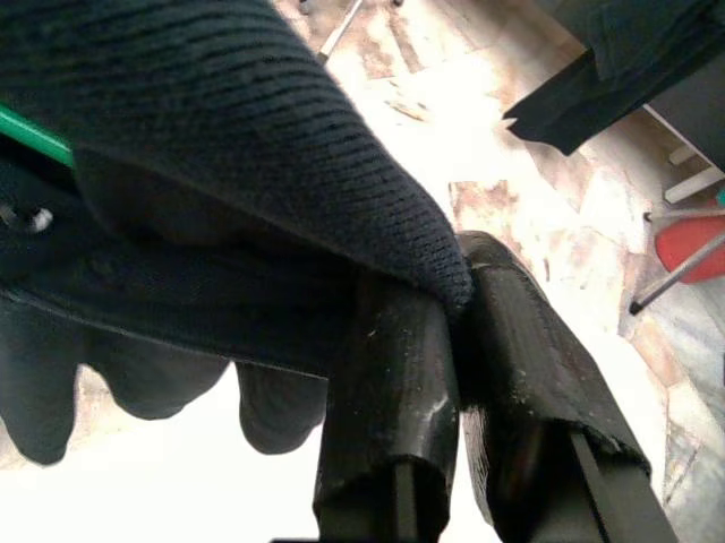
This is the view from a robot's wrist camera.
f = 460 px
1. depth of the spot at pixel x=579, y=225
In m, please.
1.195 m.
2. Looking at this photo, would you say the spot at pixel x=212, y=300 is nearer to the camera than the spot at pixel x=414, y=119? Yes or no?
Yes.
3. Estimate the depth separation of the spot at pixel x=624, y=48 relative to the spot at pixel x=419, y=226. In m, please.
0.788 m.
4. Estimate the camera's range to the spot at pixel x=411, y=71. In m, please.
1.209 m.
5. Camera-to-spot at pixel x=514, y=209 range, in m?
1.130 m.
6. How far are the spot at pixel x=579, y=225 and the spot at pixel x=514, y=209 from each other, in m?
0.205 m.
